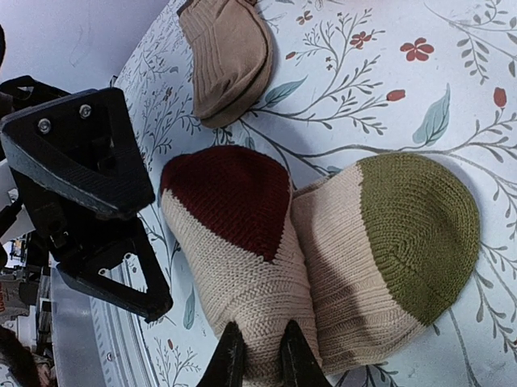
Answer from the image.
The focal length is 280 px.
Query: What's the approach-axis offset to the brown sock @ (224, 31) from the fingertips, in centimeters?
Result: Still 20.5 centimeters.
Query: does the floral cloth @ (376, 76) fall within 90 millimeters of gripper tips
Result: no
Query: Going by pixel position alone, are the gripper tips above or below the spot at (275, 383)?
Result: The gripper tips appear above the spot at (275, 383) in the camera image.
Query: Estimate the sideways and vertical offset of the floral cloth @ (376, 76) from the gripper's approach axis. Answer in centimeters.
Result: It's 5.7 centimeters right and 8.7 centimeters up.
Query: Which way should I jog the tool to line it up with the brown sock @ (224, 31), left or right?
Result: For the brown sock @ (224, 31), it's left.
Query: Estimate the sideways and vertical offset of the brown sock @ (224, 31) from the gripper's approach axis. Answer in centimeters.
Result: Go 3.3 centimeters left and 12.6 centimeters up.
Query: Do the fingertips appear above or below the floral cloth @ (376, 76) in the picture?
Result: The fingertips appear below the floral cloth @ (376, 76) in the picture.
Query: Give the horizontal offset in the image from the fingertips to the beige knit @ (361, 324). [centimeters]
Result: Approximately 3.5 centimeters right.
